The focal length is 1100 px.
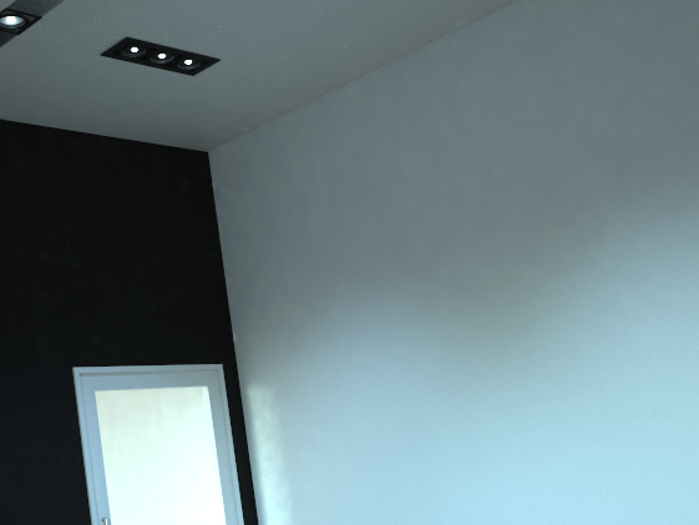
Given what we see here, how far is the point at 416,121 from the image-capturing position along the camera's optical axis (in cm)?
677

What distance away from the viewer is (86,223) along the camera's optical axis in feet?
23.5

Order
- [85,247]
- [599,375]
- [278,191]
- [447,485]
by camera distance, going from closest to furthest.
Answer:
1. [599,375]
2. [447,485]
3. [85,247]
4. [278,191]

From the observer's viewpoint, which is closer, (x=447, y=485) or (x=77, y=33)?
(x=77, y=33)

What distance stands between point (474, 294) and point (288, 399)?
1689 mm

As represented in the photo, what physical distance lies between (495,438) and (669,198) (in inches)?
65.0

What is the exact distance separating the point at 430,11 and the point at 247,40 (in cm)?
103

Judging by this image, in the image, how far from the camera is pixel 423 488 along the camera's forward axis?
6580 millimetres

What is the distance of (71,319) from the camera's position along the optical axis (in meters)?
6.90

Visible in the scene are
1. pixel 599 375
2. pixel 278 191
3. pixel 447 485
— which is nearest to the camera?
pixel 599 375

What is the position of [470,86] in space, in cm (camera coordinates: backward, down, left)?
(-651, -100, -69)

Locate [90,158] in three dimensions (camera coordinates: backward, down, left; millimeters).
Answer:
(-7321, -666, 1688)

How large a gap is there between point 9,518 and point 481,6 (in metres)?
3.94

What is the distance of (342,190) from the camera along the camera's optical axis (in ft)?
23.5

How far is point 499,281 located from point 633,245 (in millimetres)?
856

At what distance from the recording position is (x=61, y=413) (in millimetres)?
6669

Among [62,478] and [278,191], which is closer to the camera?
[62,478]

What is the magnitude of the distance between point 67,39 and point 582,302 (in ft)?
10.00

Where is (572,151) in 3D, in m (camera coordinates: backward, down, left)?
(-6.01, -0.59, -1.19)

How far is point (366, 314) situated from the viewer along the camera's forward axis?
6.97m

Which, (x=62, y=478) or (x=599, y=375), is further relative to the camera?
(x=62, y=478)

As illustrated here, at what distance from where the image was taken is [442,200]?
21.7 ft

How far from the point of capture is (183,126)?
7.51m
